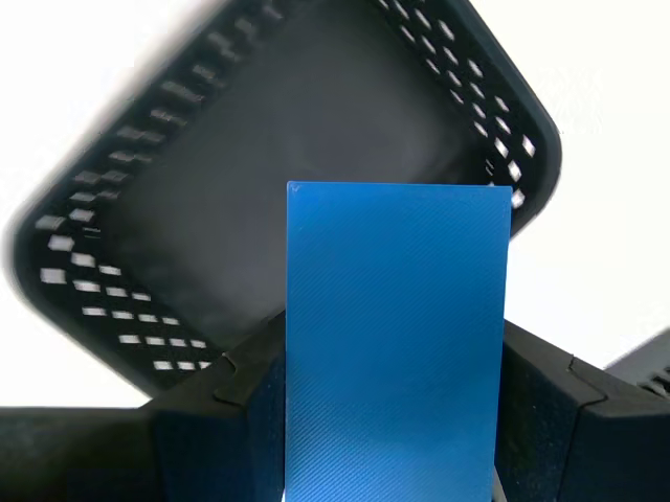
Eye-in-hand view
- For this image, determine the depth of point (210, 338). Answer in a sentence.
- Point (210, 338) sits 22.6 cm from the camera.
- Calculate the distance from the black basket near (272, 188) to the blue block near (397, 344). Answer in a sentence.
- A straight line from the black basket near (272, 188) to the blue block near (397, 344) would be 15.1 cm long.
- Can you tell how far point (211, 298) is from the camera? Answer in a sentence.
- Point (211, 298) appears at a camera distance of 22.1 cm.
- When you look at this picture and think about how far things are from the camera, which would you say is nearer, the blue block near (397, 344) or point (357, 179)? Answer in a sentence.
- Comparing how far the blue block near (397, 344) and point (357, 179) are from the camera, the nearer is the blue block near (397, 344).
- Point (357, 179) to point (211, 298), how far? Answer in a sentence.
- The actual distance between point (357, 179) and point (211, 298) is close to 10.1 cm.
- Where along the depth axis is the black basket near (272, 188), counting from the camera? Answer in a sentence.
- The camera's distance to the black basket near (272, 188) comes out to 21.1 cm.
- Tell me: point (160, 147) or point (642, 360), which is nearer the camera? Answer in a sentence.
- Between point (160, 147) and point (642, 360), the one closer to the camera is point (160, 147).
- Point (486, 392) is how far from the camera? Answer in a sentence.
- The distance between the lens and point (486, 392) is 7.7 cm.
